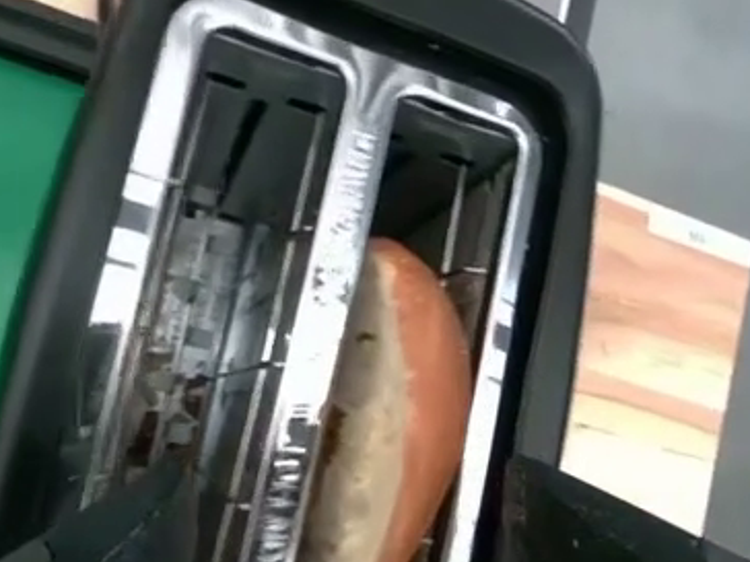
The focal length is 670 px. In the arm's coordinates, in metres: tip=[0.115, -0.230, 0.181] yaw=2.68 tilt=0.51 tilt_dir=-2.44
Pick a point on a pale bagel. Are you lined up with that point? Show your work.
Pale bagel: at (400, 418)
Going straight down, the gripper lands at: (304, 473)
Gap right in the picture: about 0.022 m
Gap up in the picture: about 0.012 m
Picture right, in the arm's axes = (cos(yaw), sin(yaw)) = (cos(2.68), sin(2.68)) = (-0.895, 0.445)
Picture up, in the arm's axes = (-sin(yaw), cos(yaw)) = (-0.445, -0.895)
Move = gap right * picture right + gap up * picture up = 0.022 * (-0.895, 0.445) + 0.012 * (-0.445, -0.895) = (-0.025, -0.001) m
Goal = tip + move = (0.115, -0.230) + (-0.025, -0.001) = (0.090, -0.231) m
Length of the move = sqrt((-0.025)^2 + (-0.001)^2) = 0.025 m
Lined up (within 0.02 m)? 0.025 >= 0.02, so no
